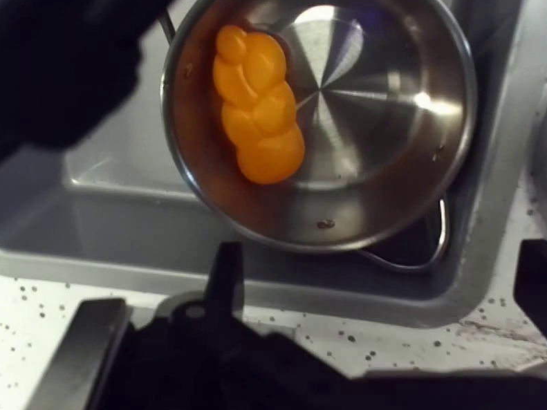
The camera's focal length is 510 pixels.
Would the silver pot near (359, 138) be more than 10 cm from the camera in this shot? Yep.
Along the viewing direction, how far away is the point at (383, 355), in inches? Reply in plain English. Looking through the camera, the point at (383, 355) is about 9.8 in away.
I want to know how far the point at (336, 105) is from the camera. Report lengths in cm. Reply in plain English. Measured from the camera, the point at (336, 105) is 20.7 cm away.
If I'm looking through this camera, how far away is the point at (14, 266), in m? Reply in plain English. The camera is separated from the point at (14, 266) by 0.237 m.
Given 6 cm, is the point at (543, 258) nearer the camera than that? Nope.
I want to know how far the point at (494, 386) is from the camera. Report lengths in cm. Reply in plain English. The depth of the point at (494, 386) is 9.1 cm.
